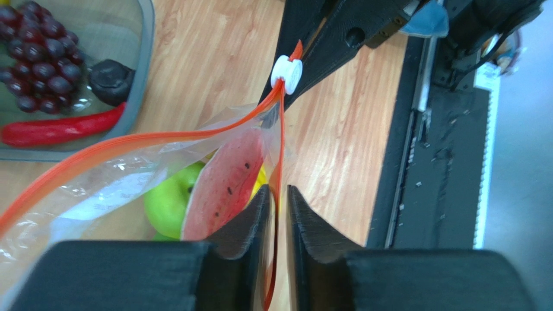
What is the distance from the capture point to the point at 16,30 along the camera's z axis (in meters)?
0.324

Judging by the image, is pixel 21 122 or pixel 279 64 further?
pixel 21 122

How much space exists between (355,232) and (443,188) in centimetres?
15.1

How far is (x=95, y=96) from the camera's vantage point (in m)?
0.380

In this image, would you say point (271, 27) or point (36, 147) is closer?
point (36, 147)

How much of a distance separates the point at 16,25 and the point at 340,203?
45.4 centimetres

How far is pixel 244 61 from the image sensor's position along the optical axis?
1.386 feet

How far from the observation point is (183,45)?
1.364ft

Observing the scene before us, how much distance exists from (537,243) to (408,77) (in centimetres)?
31.4

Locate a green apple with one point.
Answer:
(170,197)

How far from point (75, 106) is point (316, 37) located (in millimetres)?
381

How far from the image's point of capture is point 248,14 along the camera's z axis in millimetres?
440

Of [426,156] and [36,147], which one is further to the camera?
[426,156]

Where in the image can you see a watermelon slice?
[220, 188]

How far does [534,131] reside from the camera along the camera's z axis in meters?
0.455

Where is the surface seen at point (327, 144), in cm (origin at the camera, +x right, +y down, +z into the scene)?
(6.8, -2.1, 41.1)

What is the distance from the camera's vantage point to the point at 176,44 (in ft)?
1.361

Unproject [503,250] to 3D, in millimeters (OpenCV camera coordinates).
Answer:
(324, 135, 404)

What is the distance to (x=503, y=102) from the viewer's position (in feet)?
1.508
